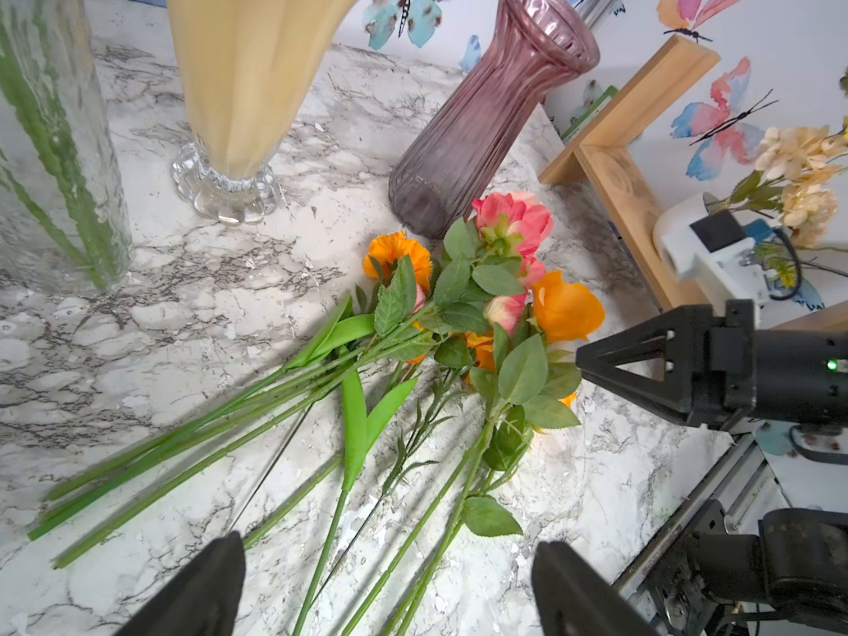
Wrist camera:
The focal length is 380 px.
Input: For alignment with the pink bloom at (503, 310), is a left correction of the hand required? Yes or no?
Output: no
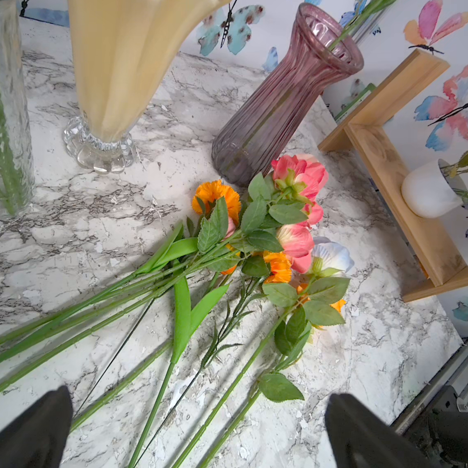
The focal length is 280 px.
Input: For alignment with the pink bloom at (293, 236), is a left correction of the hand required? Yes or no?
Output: no
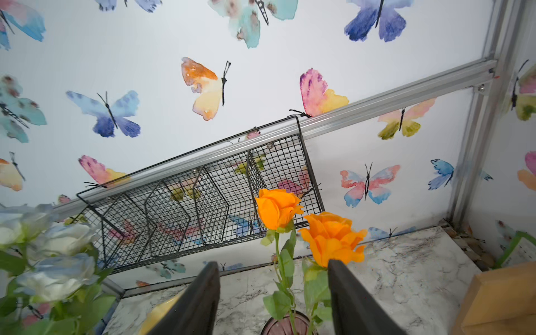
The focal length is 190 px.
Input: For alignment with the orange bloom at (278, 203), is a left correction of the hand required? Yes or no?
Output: no
